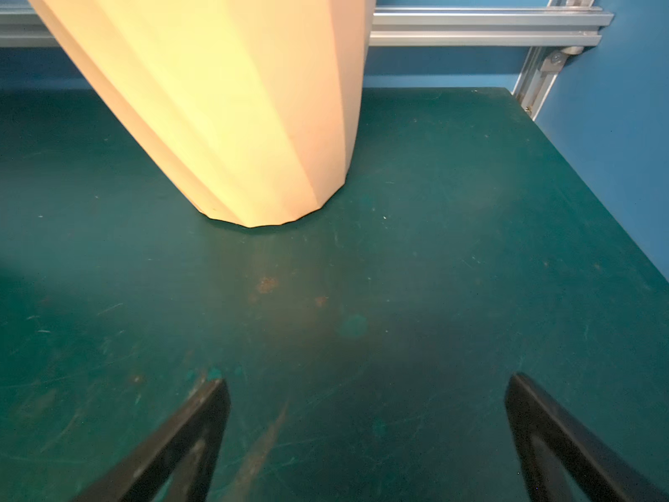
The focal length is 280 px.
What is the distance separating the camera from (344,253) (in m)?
0.222

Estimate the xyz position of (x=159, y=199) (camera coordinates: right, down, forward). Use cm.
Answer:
(-15.4, -4.4, 26.3)

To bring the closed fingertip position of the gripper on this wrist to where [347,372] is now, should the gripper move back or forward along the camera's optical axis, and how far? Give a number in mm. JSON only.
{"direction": "forward", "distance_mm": 75}

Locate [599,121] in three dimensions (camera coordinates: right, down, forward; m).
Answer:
(0.291, -0.132, 0.276)

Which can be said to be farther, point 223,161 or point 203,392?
point 223,161

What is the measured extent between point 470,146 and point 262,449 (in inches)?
12.37

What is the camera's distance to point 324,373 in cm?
17.2

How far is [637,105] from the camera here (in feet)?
0.781

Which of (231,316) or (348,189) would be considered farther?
(348,189)

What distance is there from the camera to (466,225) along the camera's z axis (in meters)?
0.233

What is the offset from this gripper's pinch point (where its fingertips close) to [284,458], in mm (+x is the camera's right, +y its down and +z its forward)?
(-32, 53, 54)

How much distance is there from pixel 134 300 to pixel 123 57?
0.469ft

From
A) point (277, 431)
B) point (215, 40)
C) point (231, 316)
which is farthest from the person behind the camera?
point (231, 316)

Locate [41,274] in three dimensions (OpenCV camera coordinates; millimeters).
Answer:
(-209, 15, 223)

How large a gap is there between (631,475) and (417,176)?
0.807 ft

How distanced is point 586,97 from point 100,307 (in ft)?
1.633

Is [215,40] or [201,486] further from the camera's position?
[215,40]

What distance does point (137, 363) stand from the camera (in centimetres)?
18.2

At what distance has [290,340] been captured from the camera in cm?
18.5

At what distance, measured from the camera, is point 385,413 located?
159mm

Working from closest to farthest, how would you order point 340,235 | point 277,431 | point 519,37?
point 277,431 < point 340,235 < point 519,37

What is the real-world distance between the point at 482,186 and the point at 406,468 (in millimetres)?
226

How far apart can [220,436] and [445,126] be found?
34.2cm

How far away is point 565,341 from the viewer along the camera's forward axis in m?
0.174

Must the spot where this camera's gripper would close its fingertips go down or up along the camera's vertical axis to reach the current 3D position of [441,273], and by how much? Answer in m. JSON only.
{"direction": "up", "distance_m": 0.029}

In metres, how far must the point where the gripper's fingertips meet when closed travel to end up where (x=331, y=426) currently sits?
0.074

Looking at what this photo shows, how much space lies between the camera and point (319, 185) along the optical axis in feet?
0.703
